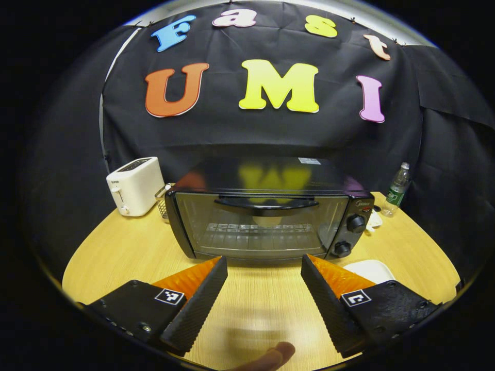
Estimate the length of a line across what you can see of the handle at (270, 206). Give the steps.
True span ≈ 12.9 cm
Opposite edges: (215, 205), (315, 208)
Apparent span = √((315 − 215)² + (208 − 205)²) = 100 px
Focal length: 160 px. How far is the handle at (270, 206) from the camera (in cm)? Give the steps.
Distance from the camera = focal length × true span ÷ apparent span = 160 × 12.9 ÷ 100 = 20.6 cm
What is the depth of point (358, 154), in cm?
66.1
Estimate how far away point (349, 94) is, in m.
0.543
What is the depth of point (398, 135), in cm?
61.5
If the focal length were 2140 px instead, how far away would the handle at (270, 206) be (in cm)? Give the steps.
Distance from the camera = focal length × true span ÷ apparent span = 2140 × 12.9 ÷ 100 = 276.1 cm
